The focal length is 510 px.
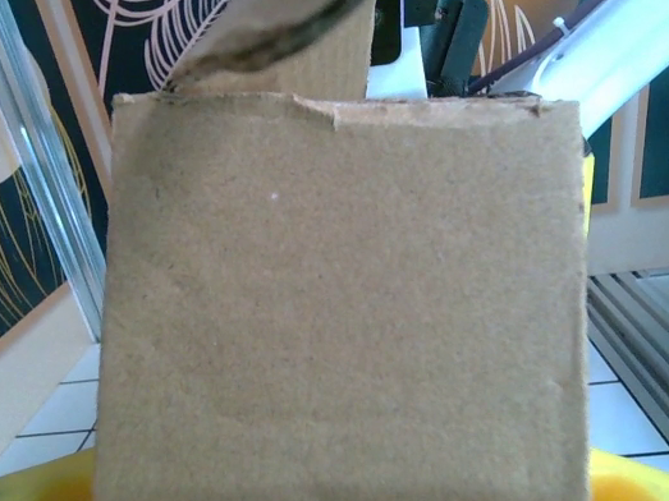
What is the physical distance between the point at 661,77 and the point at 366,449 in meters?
0.70

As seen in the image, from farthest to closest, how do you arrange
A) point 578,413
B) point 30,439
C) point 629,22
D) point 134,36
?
1. point 134,36
2. point 30,439
3. point 629,22
4. point 578,413

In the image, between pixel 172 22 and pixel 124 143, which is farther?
pixel 172 22

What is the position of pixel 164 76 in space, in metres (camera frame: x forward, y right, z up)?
(0.663, -0.223, 0.228)

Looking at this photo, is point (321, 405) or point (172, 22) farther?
point (172, 22)

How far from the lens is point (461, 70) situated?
0.30 meters

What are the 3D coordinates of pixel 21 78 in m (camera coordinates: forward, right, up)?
(0.651, -0.406, 0.223)

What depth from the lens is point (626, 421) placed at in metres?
0.48

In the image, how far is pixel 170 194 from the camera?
2.22 inches

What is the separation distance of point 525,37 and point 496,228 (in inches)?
24.45

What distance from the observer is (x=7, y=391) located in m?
0.59

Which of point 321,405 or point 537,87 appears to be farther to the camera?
point 537,87

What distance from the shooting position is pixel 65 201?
0.71 metres

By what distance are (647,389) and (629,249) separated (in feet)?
0.89

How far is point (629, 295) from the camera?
0.68 metres

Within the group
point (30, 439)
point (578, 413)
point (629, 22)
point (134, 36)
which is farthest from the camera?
point (134, 36)

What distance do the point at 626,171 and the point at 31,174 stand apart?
2.633 ft

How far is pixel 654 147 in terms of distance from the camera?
0.65 meters

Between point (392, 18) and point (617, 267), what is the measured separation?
26.12 inches

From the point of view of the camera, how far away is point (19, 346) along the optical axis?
0.62 metres

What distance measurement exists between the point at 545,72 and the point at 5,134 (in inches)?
25.78

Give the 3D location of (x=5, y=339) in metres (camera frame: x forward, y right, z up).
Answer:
(0.603, -0.398, -0.108)

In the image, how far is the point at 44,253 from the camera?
27.30 inches
